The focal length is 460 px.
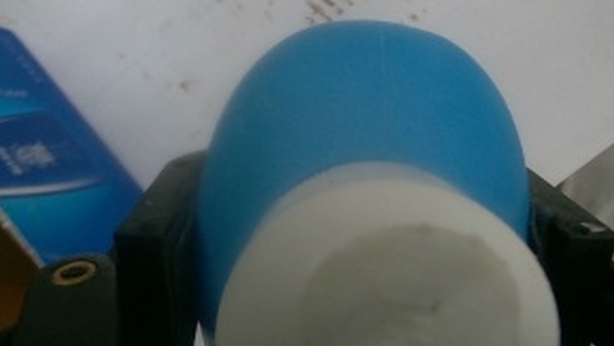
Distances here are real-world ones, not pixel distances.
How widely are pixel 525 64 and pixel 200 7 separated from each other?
26.8 cm

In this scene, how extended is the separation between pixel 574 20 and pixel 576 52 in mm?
25

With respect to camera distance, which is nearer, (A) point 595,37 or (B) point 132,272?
(B) point 132,272

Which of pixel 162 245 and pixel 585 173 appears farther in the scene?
pixel 585 173

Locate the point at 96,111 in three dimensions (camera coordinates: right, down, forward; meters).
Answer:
(-0.177, -0.052, 0.381)

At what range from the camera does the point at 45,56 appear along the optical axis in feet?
1.226

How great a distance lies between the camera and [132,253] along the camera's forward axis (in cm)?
7.3

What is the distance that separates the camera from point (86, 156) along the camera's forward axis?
340 mm

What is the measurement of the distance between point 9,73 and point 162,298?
324 mm

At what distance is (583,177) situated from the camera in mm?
520

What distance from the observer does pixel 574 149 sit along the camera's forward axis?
386 mm

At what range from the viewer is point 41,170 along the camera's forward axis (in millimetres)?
278

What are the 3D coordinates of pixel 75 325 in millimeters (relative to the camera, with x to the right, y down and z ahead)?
(-31, 20, 61)

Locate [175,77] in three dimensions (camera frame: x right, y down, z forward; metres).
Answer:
(-0.109, -0.079, 0.376)

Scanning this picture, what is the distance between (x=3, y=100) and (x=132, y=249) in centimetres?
28.3

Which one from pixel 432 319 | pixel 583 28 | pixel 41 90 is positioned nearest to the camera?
pixel 432 319

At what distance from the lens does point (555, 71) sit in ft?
1.229

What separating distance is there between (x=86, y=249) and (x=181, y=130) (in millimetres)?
141

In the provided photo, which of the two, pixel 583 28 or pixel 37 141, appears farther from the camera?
pixel 583 28

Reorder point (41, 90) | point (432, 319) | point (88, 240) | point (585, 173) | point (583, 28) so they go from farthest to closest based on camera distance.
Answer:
point (585, 173), point (583, 28), point (41, 90), point (88, 240), point (432, 319)

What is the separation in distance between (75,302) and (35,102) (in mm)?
315

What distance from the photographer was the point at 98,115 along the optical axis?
1.252ft

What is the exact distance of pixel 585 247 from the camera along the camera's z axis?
7.7 centimetres
